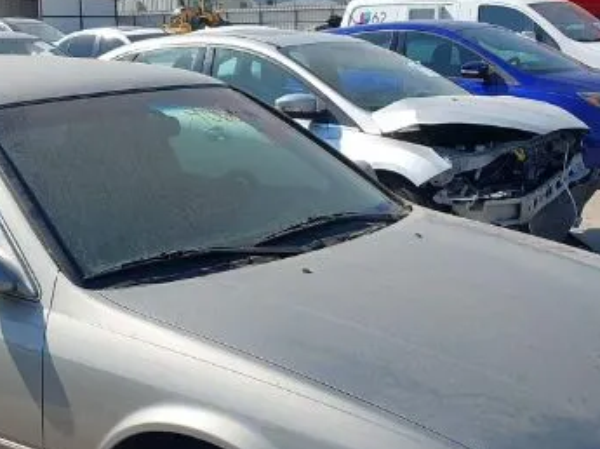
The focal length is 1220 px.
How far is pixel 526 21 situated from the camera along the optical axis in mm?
14720

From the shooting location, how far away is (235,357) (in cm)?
306

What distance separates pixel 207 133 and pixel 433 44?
7.52 metres

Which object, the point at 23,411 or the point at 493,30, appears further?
the point at 493,30

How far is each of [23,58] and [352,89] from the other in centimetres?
367

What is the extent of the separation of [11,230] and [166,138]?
766mm

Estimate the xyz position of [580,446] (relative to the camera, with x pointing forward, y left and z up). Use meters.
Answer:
(2.88, -0.65, -0.52)

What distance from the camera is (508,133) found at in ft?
25.5

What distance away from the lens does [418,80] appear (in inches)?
339

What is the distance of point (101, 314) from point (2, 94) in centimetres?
106

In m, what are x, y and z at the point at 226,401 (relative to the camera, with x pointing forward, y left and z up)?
(3.00, 0.18, -0.44)

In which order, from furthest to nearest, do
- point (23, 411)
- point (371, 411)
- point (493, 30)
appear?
point (493, 30), point (23, 411), point (371, 411)

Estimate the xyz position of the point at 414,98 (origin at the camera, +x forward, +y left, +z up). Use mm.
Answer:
(8082, -735, 809)

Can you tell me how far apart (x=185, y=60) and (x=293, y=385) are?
19.4ft

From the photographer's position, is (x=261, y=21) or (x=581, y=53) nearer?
(x=581, y=53)

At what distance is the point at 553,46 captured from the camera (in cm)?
1427

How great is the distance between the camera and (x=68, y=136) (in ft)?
12.8

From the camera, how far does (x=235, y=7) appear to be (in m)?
44.0

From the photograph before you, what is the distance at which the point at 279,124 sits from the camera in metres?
4.68

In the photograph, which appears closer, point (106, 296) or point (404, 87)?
point (106, 296)

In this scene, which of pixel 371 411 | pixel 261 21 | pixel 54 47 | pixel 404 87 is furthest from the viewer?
pixel 261 21

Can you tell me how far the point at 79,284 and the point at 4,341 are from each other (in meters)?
0.29

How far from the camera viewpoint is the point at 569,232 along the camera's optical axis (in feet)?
26.6
